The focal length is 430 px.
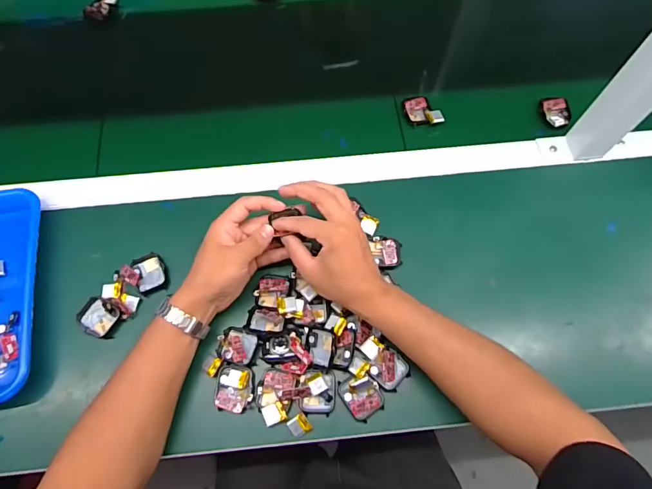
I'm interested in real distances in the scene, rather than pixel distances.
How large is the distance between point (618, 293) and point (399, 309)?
26.4 cm

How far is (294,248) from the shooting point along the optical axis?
446 mm

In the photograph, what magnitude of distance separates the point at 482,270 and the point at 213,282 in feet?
1.007

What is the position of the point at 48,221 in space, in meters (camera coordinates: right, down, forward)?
(-0.328, -0.028, 0.505)

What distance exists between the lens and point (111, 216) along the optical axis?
531mm

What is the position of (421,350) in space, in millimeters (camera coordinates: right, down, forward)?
(93, 103, 417)

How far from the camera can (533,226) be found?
518 mm

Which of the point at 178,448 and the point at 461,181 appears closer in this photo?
the point at 178,448

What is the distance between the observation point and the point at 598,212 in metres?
0.524

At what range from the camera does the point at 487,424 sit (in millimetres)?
396

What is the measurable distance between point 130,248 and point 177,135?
0.167 metres

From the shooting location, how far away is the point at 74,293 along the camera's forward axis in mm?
482

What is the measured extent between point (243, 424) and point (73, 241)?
0.958 feet

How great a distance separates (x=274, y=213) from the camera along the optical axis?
451 millimetres

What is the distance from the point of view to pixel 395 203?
53.5 centimetres

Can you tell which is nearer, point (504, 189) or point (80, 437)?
point (80, 437)

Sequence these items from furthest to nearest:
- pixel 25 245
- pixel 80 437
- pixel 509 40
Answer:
pixel 509 40
pixel 25 245
pixel 80 437

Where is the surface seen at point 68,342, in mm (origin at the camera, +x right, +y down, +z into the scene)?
(-283, 108, 471)

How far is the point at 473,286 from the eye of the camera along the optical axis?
19.70 inches

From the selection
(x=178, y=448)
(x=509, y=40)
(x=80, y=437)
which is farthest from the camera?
(x=509, y=40)

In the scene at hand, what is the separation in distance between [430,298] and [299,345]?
161 millimetres

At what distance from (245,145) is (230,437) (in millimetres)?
379

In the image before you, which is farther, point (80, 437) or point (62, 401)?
point (62, 401)
